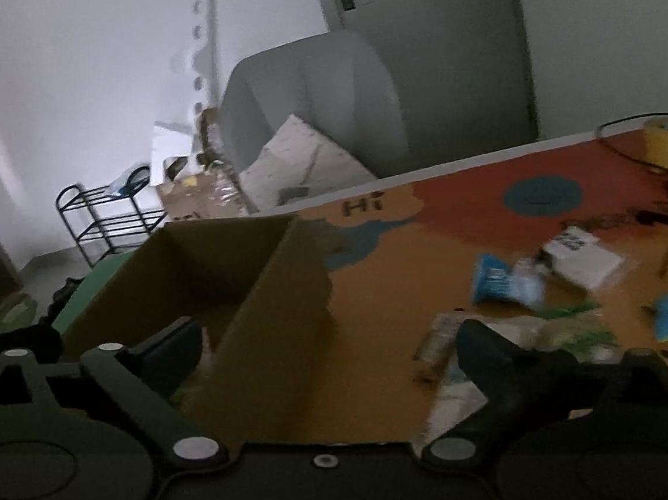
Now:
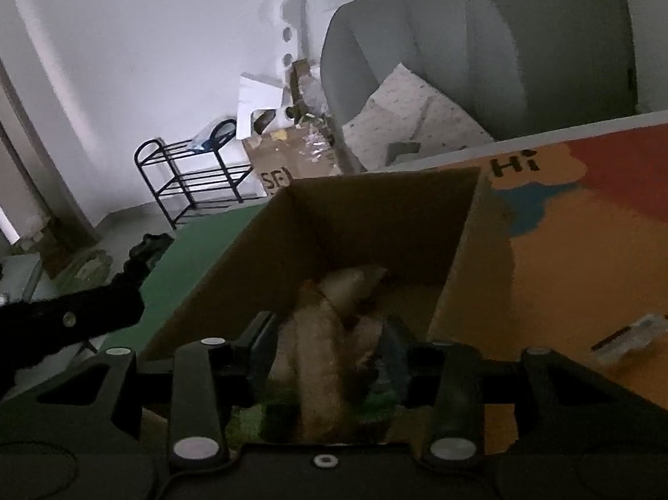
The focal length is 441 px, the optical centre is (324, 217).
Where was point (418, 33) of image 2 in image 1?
[310, 85]
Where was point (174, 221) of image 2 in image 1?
[93, 265]
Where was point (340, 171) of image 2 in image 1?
[243, 214]
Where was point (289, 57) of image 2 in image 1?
[199, 105]
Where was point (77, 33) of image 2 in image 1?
[3, 78]
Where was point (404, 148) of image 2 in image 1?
[293, 192]
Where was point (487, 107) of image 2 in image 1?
[373, 151]
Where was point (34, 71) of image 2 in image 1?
out of view
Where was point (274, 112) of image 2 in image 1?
[186, 159]
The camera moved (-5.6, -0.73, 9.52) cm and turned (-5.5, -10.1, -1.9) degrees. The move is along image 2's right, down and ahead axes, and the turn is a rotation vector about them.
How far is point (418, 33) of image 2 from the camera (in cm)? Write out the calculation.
Match in image 1: (310, 85)
Lens distortion: too large to triangulate
Depth ≈ 96.1 cm
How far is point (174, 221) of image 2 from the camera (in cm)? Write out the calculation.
Match in image 1: (93, 265)
Lens distortion: too large to triangulate
Depth ≈ 238.9 cm
